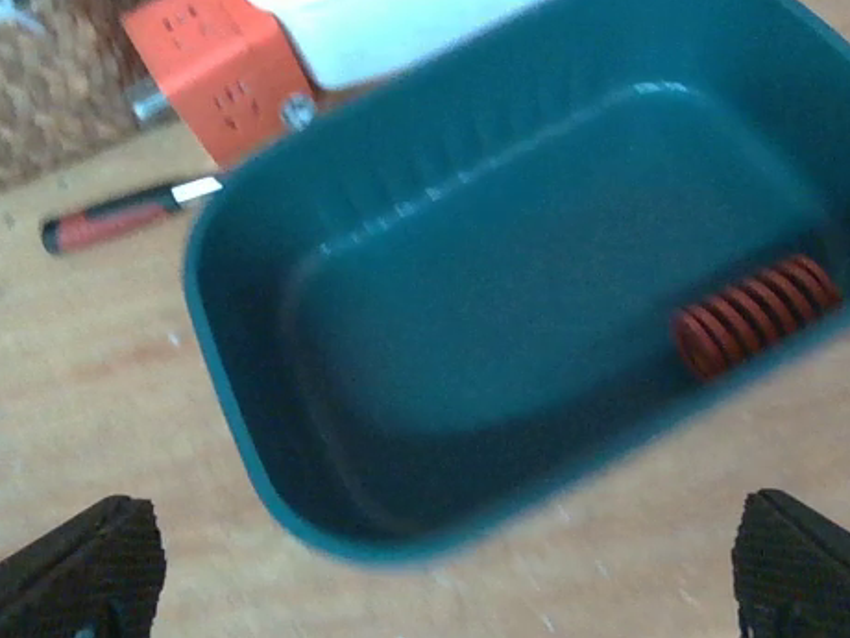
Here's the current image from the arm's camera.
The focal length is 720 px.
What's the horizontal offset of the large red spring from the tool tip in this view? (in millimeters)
The horizontal offset in the image from the tool tip to the large red spring is 106 mm to the right.

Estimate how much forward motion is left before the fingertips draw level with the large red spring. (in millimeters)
In the gripper's forward direction, the gap from the tips to the large red spring measures 148 mm.

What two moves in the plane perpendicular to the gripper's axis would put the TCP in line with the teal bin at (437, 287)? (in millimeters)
To center the teal bin at (437, 287) on the tool axis, the gripper moves 6 mm to the left and 67 mm down.

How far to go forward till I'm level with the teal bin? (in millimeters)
Counting only the direction the gripper points, the teal bin is ahead of the jaw tips by 199 mm.

